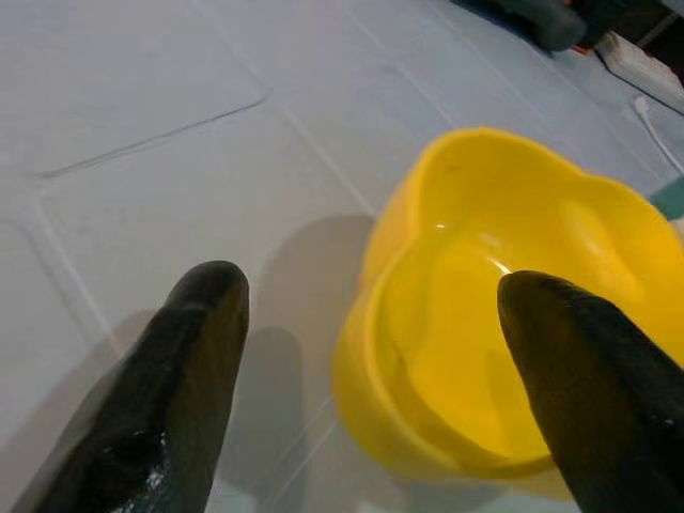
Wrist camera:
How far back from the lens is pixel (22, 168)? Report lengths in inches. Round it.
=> Its depth is about 5 in.
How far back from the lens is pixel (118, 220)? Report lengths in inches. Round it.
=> Its depth is about 5 in.
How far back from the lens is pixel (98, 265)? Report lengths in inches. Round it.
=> Its depth is about 5 in.
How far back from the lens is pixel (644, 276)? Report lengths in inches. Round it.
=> Its depth is about 6 in.
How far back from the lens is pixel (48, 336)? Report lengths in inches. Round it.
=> Its depth is about 4 in.
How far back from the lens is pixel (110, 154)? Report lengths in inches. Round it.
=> Its depth is about 6 in.
